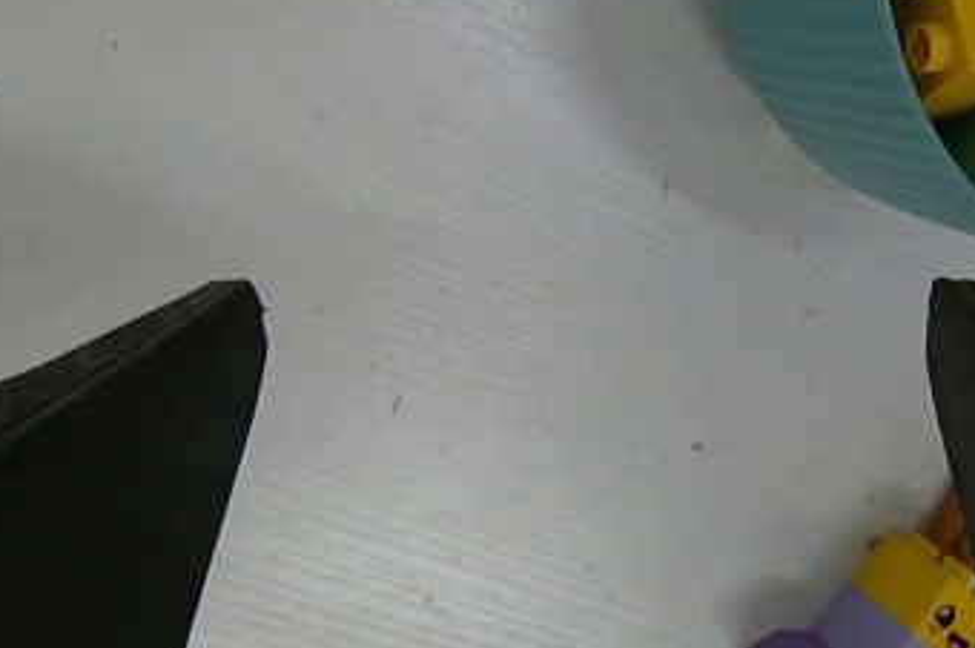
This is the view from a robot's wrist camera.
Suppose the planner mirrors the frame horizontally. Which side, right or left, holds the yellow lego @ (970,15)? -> Left.
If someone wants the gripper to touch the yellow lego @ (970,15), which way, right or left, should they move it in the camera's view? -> Right.
